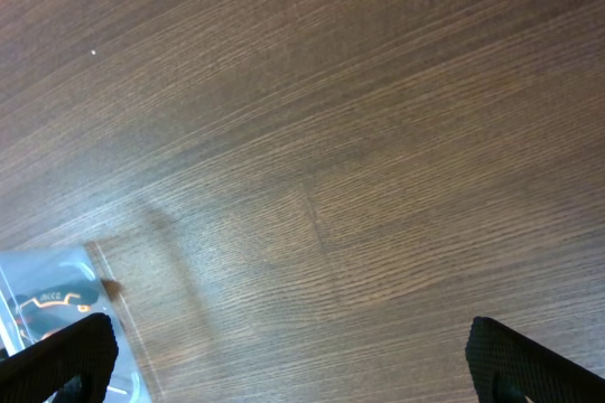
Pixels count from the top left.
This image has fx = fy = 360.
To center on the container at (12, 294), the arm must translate left.
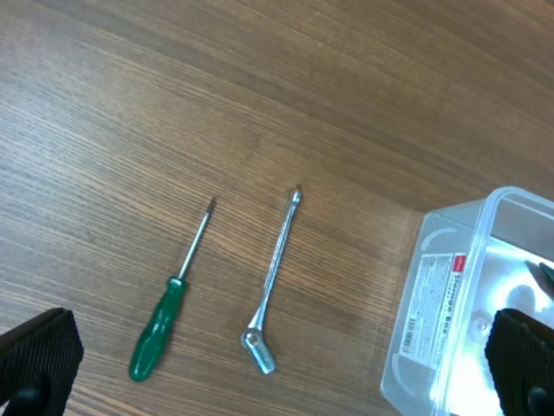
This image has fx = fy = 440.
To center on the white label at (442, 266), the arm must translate right.
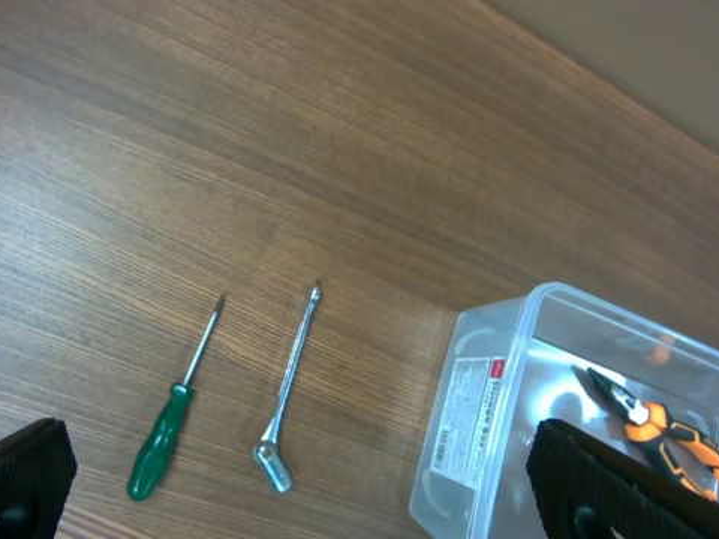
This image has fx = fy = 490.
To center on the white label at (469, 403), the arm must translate right.
